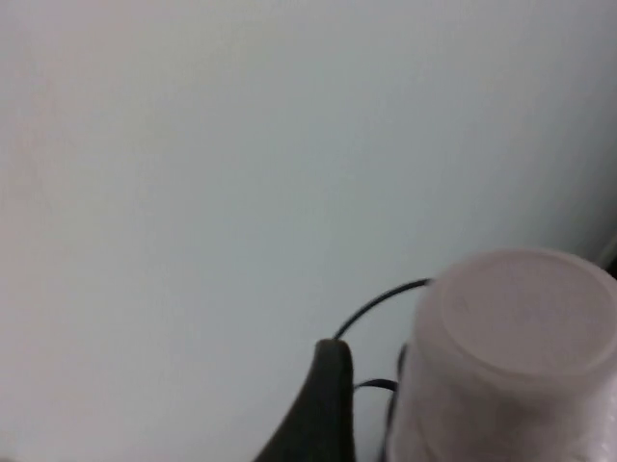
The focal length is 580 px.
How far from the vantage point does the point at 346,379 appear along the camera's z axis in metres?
0.103

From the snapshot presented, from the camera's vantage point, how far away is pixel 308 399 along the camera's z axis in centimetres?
9.6

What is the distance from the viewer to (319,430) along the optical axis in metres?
0.088
